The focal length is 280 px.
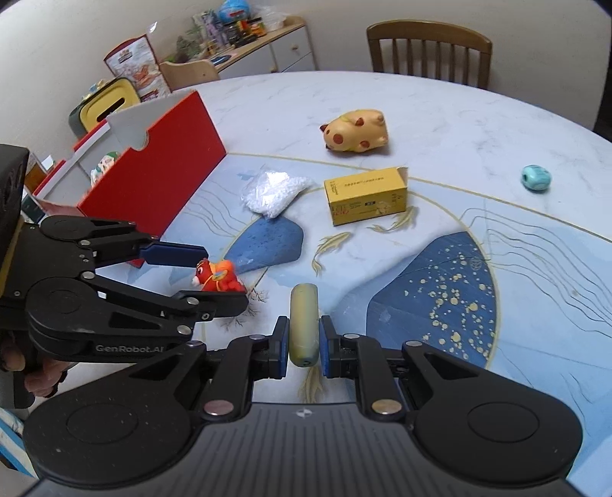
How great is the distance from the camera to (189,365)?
73 millimetres

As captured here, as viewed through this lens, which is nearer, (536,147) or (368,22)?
(536,147)

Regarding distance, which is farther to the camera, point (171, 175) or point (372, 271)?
point (171, 175)

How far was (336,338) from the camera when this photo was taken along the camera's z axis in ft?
0.345

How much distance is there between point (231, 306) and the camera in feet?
0.594

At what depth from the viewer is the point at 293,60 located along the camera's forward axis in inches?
36.39

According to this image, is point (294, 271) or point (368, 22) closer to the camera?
point (294, 271)

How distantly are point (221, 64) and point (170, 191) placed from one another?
0.593 m

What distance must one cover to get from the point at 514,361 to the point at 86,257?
0.290 meters

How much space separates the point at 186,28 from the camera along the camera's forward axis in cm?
72.2

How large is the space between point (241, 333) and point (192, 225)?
0.152 meters

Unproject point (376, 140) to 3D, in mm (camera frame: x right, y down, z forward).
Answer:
(79, -125, 287)

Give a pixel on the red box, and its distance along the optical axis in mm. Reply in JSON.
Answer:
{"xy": [160, 168], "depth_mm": 285}

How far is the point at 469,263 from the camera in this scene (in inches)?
8.10

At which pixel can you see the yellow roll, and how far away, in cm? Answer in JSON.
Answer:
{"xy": [303, 325], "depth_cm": 13.6}

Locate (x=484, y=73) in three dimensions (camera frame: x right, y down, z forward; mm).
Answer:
(595, -598, 654)

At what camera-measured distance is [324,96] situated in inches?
16.72

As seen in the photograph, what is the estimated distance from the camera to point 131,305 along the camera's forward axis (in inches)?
5.06

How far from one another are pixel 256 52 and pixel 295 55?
0.257m
